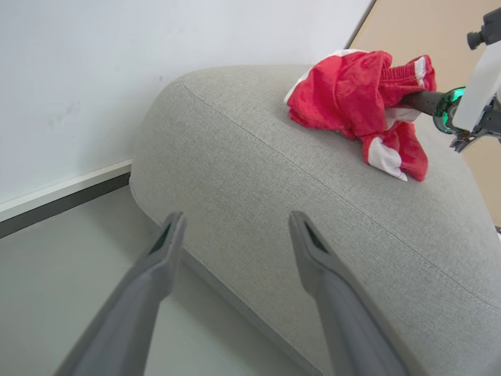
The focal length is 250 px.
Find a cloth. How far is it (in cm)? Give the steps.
Pixel: (343, 97)
Opposite edges: (287, 104), (415, 118)
Size in pixels = √((415 - 287)² + (118 - 104)²) = 129 px
Real size ≈ 14.5 cm
Depth = focal length × real size / size in pixels = 250 × 14.5 / 129 = 28.1 cm
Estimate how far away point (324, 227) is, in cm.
28.1
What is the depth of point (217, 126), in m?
0.322
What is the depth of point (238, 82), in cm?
36.0
